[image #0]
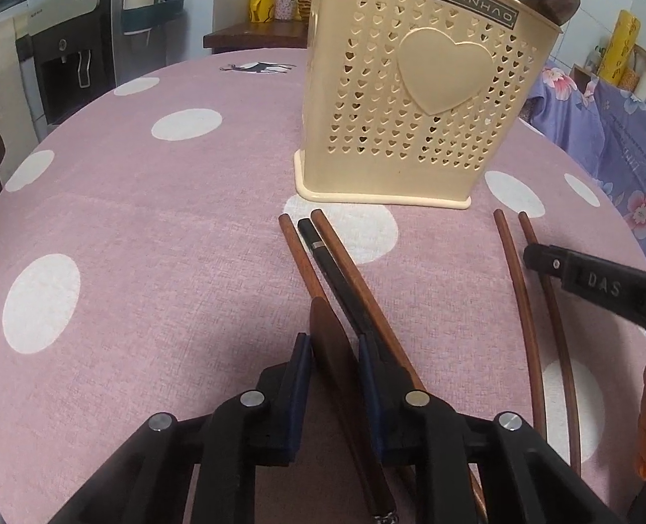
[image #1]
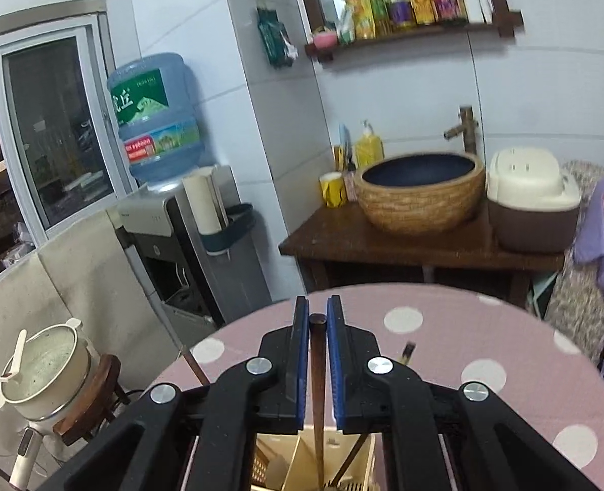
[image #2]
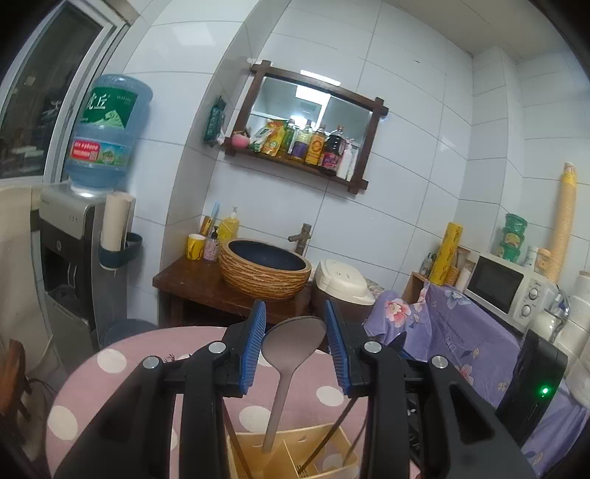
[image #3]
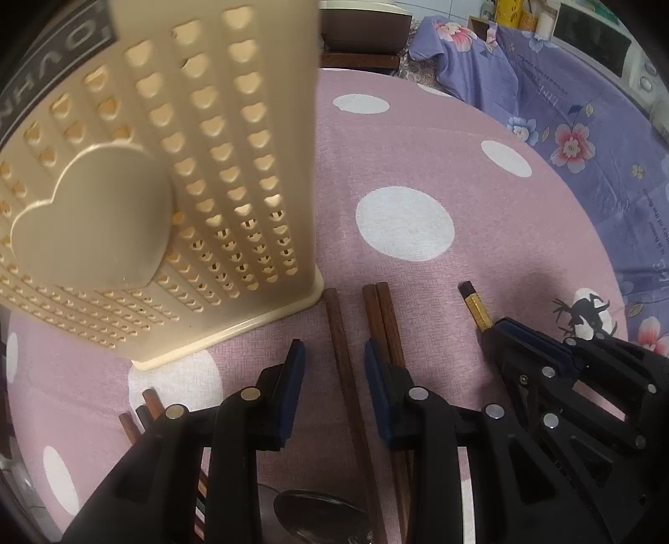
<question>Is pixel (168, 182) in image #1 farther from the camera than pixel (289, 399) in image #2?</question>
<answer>yes</answer>
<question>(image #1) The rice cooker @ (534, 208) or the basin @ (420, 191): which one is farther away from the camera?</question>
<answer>the basin</answer>
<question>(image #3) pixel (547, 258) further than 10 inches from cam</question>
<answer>no</answer>
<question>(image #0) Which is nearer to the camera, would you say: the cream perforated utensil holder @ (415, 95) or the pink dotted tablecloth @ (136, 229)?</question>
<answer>the cream perforated utensil holder</answer>
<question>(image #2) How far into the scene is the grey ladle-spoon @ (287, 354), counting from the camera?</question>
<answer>about 4.4 inches</answer>
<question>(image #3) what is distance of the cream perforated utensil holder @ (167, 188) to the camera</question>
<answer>about 1.8 inches</answer>
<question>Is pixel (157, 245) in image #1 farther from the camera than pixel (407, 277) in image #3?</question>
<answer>yes</answer>
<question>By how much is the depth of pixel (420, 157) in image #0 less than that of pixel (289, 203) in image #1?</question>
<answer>32.3 inches</answer>
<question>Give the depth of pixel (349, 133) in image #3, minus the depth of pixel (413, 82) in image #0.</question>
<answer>3.6 inches</answer>
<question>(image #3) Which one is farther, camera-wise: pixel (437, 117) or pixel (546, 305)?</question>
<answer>pixel (437, 117)</answer>
